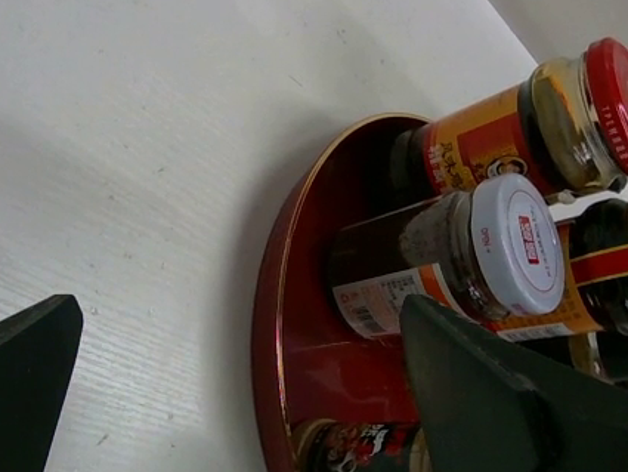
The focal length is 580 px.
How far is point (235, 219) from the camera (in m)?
0.267
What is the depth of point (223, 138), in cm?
27.5
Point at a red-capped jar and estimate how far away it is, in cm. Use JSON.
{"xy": [578, 127], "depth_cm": 24.8}
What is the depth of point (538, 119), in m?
0.260
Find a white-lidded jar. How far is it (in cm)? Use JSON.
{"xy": [482, 250], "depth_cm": 22.7}
